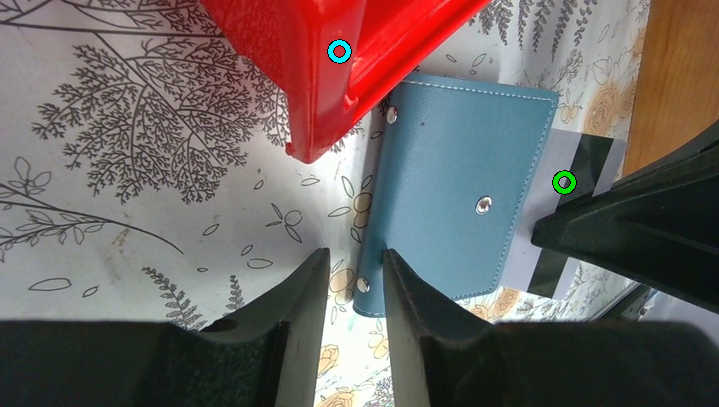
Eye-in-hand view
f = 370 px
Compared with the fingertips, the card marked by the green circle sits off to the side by 10 cm right.
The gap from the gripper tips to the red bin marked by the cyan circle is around 11 cm.
